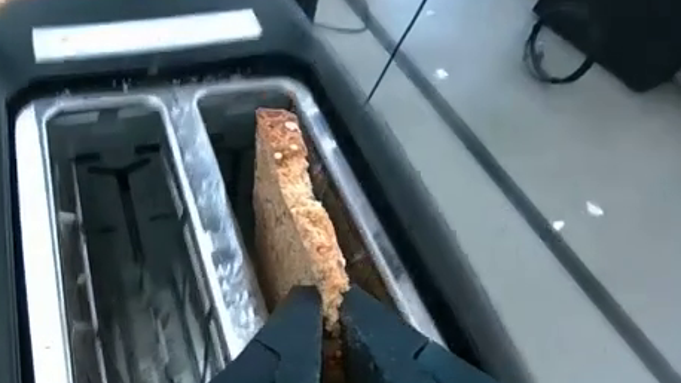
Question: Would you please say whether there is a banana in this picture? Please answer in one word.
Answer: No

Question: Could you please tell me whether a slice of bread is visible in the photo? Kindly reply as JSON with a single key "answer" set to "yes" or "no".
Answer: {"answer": "yes"}

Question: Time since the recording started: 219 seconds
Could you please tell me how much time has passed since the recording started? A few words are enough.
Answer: 219 seconds

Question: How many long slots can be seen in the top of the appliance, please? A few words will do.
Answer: Two slots

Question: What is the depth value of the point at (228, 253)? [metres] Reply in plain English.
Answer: About 0.12 m from the camera.

